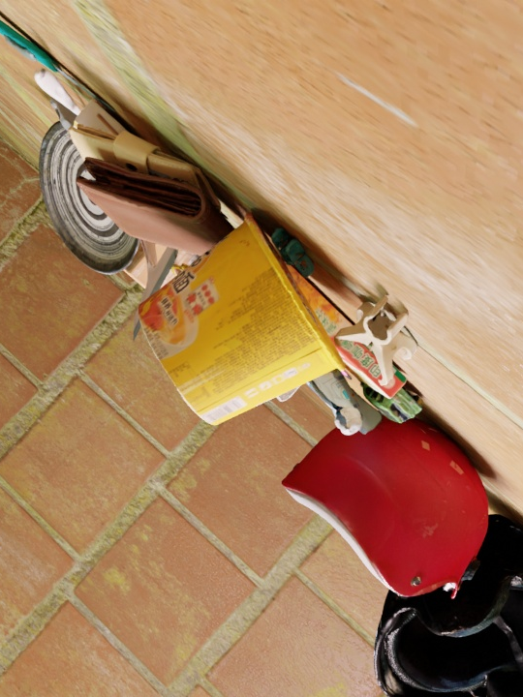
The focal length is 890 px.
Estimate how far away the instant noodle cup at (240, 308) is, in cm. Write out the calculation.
Opposite edges: (214, 246), (282, 396)
True size ≈ 12.3 cm
Size in pixels = √((282 - 214)² + (396 - 246)²) = 165 px
Depth = focal length · true size / size in pixels = 890 · 12.3 / 165 = 66.3 cm
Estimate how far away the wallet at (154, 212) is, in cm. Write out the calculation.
Opposite edges: (76, 177), (232, 230)
True size ≈ 13.3 cm
Size in pixels = √((232 - 76)² + (230 - 177)²) = 165 px
Depth = focal length · true size / size in pixels = 890 · 13.3 / 165 = 71.7 cm
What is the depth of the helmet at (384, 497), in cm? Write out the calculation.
Opposite edges: (318, 441), (463, 578)
True size ≈ 21.2 cm
Size in pixels = √((463 - 318)² + (578 - 441)²) = 199 px
Depth = focal length · true size / size in pixels = 890 · 21.2 / 199 = 94.8 cm
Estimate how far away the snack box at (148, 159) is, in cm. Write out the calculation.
Opposite edges: (69, 127), (226, 229)
True size ≈ 16.9 cm
Size in pixels = √((226 - 69)² + (229 - 127)²) = 187 px
Depth = focal length · true size / size in pixels = 890 · 16.9 / 187 = 80.4 cm
